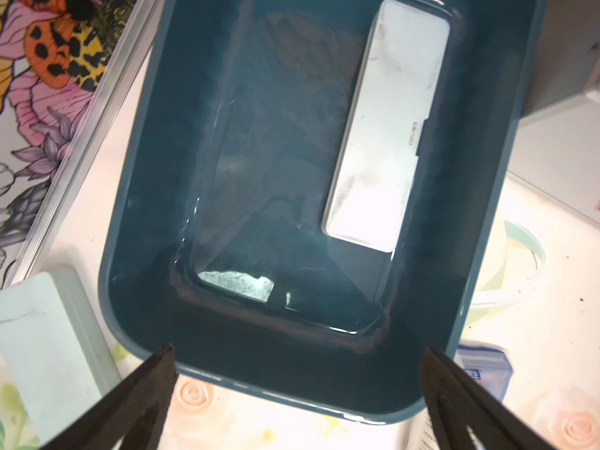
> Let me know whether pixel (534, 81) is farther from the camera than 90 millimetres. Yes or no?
yes
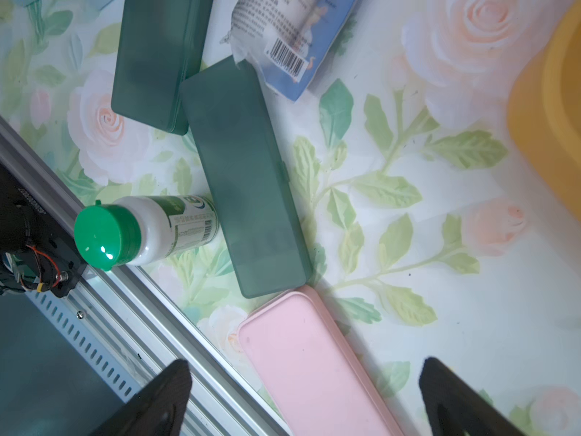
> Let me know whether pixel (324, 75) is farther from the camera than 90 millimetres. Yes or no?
yes
